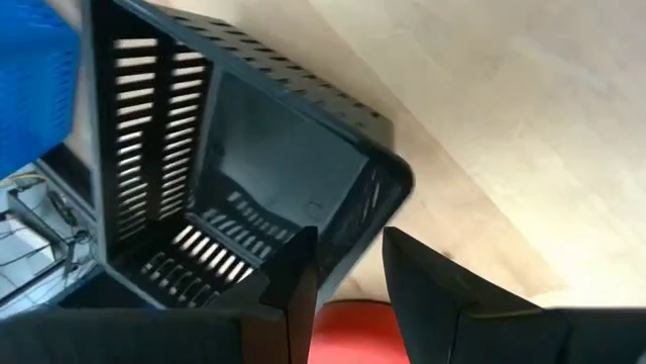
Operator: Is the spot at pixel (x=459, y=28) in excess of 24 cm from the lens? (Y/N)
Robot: N.
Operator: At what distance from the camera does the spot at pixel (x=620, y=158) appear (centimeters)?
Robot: 10.6 cm.
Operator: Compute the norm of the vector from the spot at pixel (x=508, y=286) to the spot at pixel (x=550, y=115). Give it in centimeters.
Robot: 7.9 cm.
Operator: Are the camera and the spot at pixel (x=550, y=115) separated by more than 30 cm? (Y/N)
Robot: N.
